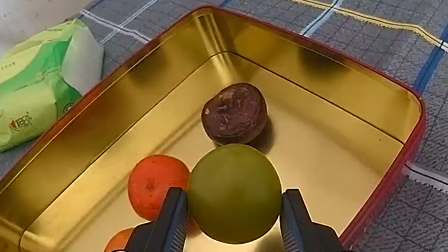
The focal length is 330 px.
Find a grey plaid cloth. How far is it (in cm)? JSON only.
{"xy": [436, 18], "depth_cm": 22.8}
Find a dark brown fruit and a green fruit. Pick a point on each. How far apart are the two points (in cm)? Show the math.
Dark brown fruit: at (235, 114), depth ≈ 19.5 cm
Green fruit: at (235, 186), depth ≈ 10.9 cm
Offset in the image plane ≈ 2.4 cm
Depth offset = 19.5 - 10.9 = 8.6 cm
Distance = √(offset in the image plane² + depth offset²) = √(2.4² + 8.6²) = 8.9 cm
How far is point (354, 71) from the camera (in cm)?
16.2
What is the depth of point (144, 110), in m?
0.244
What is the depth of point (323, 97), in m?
0.208
